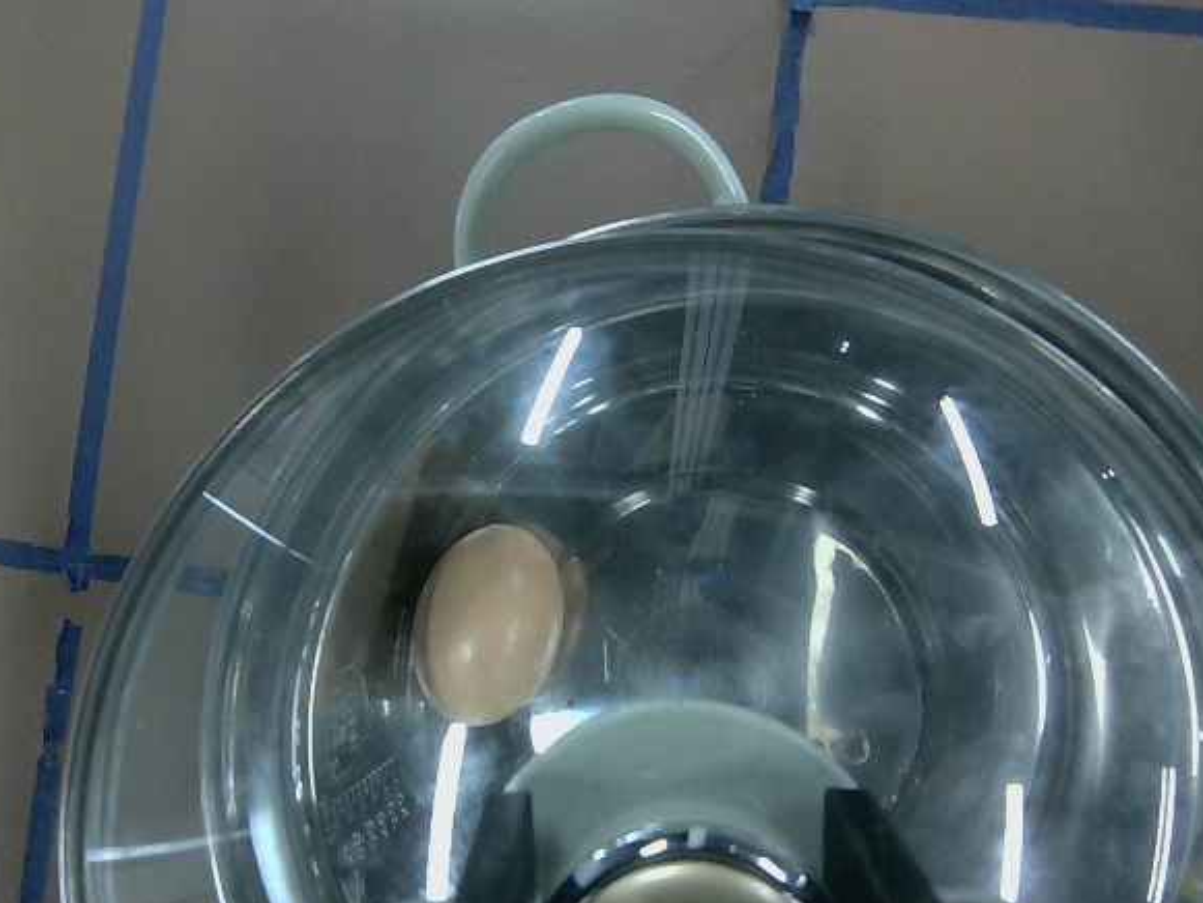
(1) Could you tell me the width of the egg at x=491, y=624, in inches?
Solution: 1.7
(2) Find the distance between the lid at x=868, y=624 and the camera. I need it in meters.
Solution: 0.282
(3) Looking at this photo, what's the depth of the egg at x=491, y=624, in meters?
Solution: 0.264
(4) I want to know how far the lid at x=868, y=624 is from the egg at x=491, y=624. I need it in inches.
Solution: 4.3
